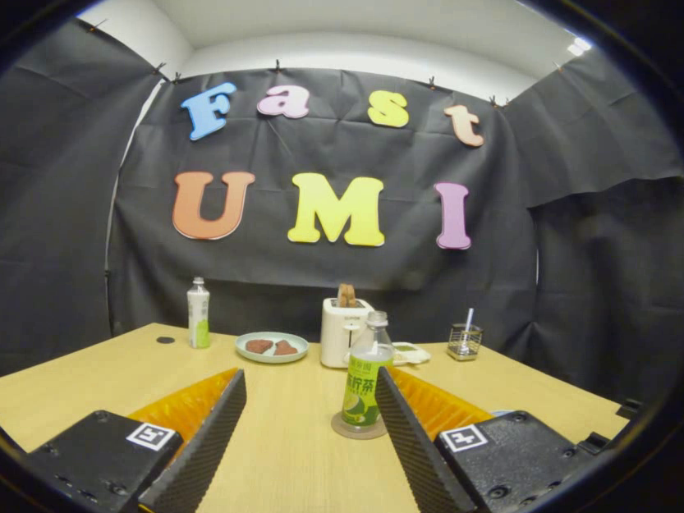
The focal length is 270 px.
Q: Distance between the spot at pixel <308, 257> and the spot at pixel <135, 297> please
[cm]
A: ~66.2 cm
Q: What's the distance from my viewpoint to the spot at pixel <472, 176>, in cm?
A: ~97.6 cm
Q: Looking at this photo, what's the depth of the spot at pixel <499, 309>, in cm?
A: ~95.3 cm
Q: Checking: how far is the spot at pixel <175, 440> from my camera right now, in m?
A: ~0.053 m
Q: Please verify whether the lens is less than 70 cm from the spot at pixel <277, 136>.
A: No
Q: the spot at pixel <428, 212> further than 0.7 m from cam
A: Yes
